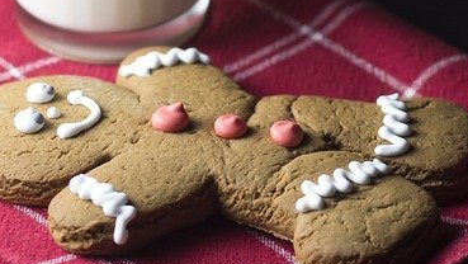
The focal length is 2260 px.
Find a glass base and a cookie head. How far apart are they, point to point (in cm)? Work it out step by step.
Glass base: pixel (113, 39), depth ~ 67.5 cm
Cookie head: pixel (43, 133), depth ~ 61.1 cm
Difference in the image plane ~ 2.5 cm
Depth difference = 67.5 - 61.1 = 6.4 cm
Total distance = sqrt(difference in the image plane**2 + depth difference**2) = sqrt(2.5**2 + 6.4**2) = 6.9 cm
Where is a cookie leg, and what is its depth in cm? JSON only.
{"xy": [405, 138], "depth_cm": 61.4}
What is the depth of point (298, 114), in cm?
62.2
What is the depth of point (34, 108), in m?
0.620
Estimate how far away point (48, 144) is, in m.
0.607
